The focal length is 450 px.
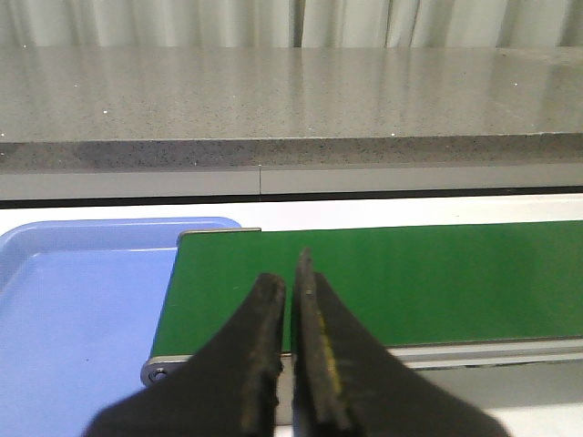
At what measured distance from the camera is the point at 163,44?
1.104 m

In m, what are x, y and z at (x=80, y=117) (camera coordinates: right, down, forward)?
(-0.298, -0.113, 0.633)

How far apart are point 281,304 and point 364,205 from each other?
0.525 metres

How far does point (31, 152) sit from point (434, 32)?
930mm

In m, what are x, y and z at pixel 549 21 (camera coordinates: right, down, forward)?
(0.629, -0.433, 1.100)

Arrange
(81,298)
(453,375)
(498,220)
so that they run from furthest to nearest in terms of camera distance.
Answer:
(498,220) > (81,298) > (453,375)

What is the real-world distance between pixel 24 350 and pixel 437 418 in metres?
0.421

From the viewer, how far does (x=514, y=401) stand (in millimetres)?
349

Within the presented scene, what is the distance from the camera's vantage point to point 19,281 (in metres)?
0.463

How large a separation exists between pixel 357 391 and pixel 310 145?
524mm

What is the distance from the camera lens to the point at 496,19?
3.546 feet

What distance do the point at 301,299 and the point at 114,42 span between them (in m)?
1.160

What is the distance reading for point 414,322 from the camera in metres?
0.328

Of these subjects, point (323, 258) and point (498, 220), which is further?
point (498, 220)

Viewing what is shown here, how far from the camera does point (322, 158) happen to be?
59.3 centimetres

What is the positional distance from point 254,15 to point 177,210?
66.1cm

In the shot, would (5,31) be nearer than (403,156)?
No

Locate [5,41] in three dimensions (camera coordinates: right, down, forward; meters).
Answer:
(-0.693, -0.379, 1.085)

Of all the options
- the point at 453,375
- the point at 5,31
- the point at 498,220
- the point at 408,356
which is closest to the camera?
the point at 408,356

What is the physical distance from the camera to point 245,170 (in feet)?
1.954

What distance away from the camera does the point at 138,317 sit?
42.0 cm

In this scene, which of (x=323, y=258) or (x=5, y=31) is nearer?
(x=323, y=258)

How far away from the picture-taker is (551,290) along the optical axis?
35.9cm
